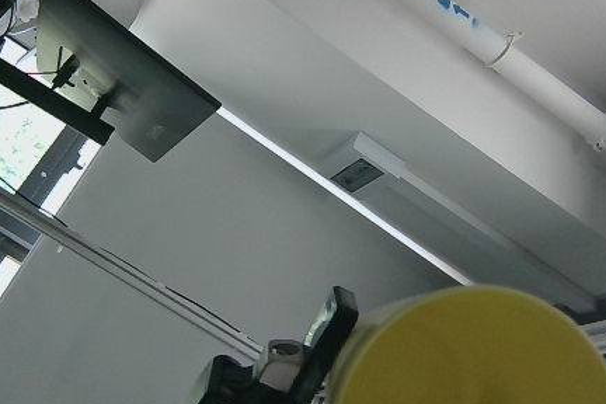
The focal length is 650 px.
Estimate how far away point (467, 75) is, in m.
2.560
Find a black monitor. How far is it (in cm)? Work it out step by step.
Pixel: (115, 76)
Edges: (38, 17), (185, 134)
Size in the image = sqrt((185 - 38)**2 + (134 - 17)**2) = 188 px
True size ~ 31.2 cm
Distance from the camera = focal length * true size / size in the image = 650 * 31.2 / 188 = 107.9 cm
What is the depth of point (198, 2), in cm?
248.3
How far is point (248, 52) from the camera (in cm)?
259.0
